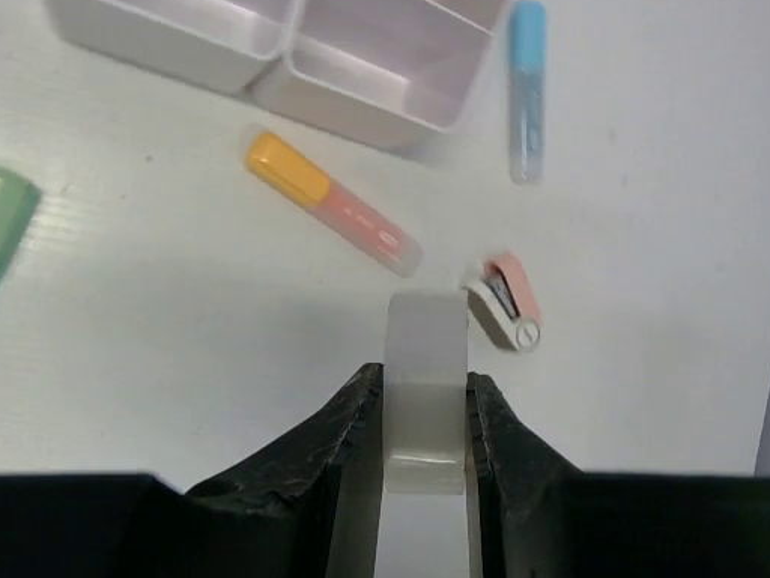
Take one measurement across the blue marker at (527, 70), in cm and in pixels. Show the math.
True size ≈ 11.9 cm
Edge pixels: (527, 0), (527, 182)
Size in pixels = 182 − 0 = 182 px
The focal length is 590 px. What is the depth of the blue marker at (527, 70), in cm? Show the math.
Depth = focal length × true size ÷ size in pixels = 590 × 11.9 ÷ 182 = 38.6 cm
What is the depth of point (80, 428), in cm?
29.0
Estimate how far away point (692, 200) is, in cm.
52.3
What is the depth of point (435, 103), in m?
0.324
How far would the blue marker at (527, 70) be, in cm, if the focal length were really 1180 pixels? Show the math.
Depth = focal length × true size ÷ size in pixels = 1180 × 11.9 ÷ 182 = 77.2 cm
